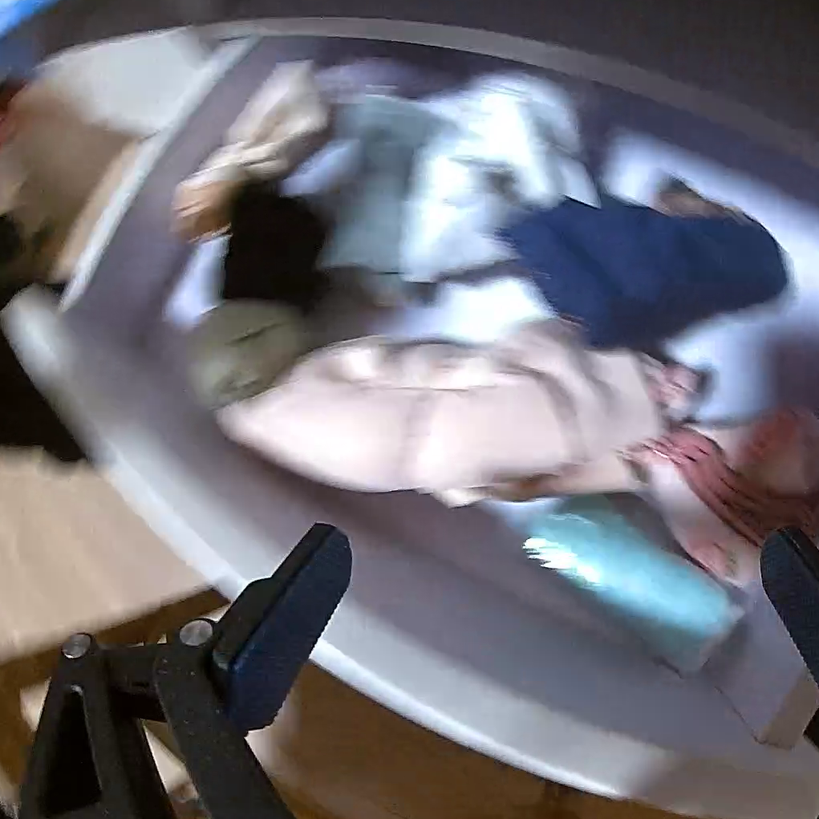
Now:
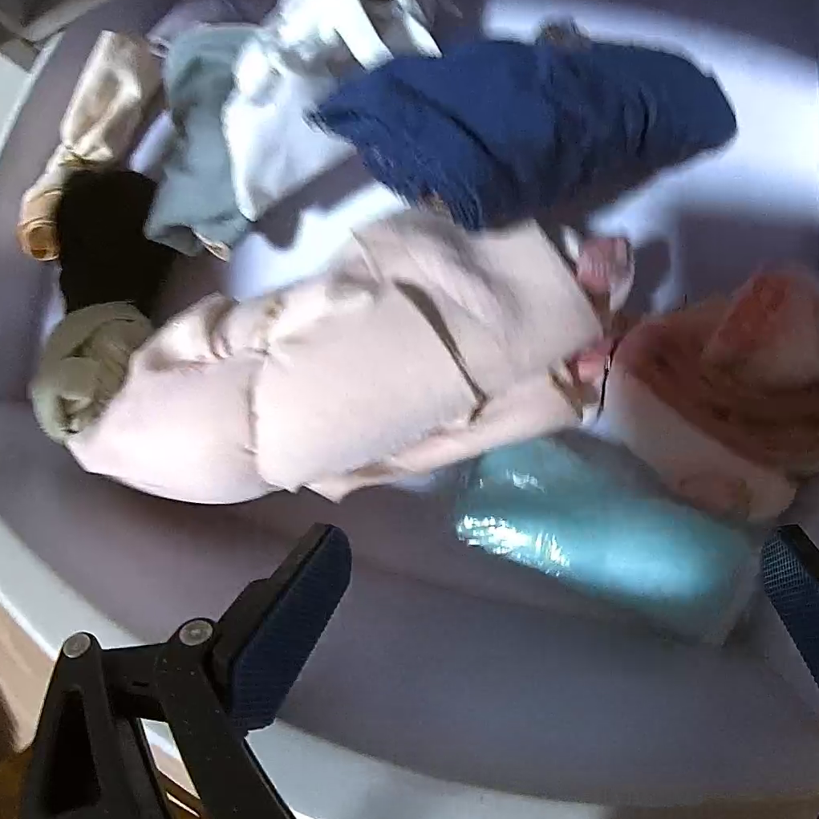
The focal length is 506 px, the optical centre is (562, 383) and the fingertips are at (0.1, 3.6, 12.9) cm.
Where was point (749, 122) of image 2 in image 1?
[803, 279]
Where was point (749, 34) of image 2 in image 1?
out of view
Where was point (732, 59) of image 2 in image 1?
[802, 224]
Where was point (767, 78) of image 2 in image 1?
out of view
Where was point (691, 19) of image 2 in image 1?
[777, 187]
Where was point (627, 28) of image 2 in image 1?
[728, 190]
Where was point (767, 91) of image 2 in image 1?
out of view
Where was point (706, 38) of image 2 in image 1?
[785, 204]
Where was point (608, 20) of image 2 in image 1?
[715, 177]
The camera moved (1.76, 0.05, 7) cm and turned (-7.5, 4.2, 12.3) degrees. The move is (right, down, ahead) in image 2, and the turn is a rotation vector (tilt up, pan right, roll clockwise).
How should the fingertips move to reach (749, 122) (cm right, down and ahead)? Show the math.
Match in image 1: (803, 279)
Lens distortion: too large to triangulate
Estimated depth ≈ 21.1 cm
Right of the camera ≈ 9.2 cm
Down from the camera ≈ -12.8 cm
From the fingertips = (right, down, depth) − fingertips = (9.2, -12.8, 21.1) − (0.1, 3.6, 12.9) = (9.1, -16.4, 8.2) cm
If I closed now, would that point be between the fingertips? no
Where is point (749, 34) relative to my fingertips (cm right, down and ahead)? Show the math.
Match in image 1: out of view, so can't triangulate
Estimated depth ≈ 21.0 cm
Right of the camera ≈ 10.1 cm
Down from the camera ≈ -18.8 cm
From the fingertips = (right, down, depth) − fingertips = (10.1, -18.8, 21.0) − (0.1, 3.6, 12.9) = (10.0, -22.4, 8.1) cm
If I closed now, would that point be between the fingertips? no
